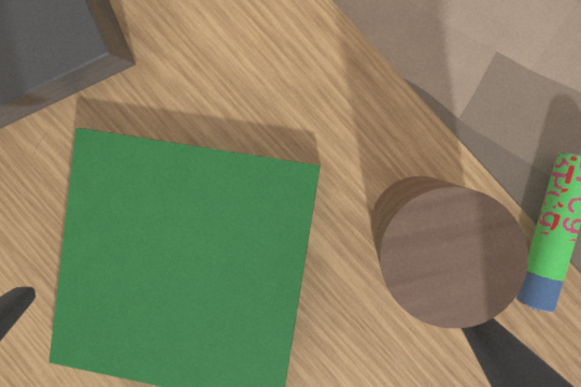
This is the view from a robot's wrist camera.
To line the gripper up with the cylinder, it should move 0.044 m right and 0.023 m up.
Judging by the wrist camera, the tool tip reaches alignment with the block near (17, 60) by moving up.
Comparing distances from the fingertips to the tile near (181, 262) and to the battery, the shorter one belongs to the tile.
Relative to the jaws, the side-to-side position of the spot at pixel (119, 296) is 0.041 m left.
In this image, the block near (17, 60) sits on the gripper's left.
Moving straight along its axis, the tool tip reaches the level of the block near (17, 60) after 0.034 m.
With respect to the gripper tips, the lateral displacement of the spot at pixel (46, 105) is 0.066 m left.
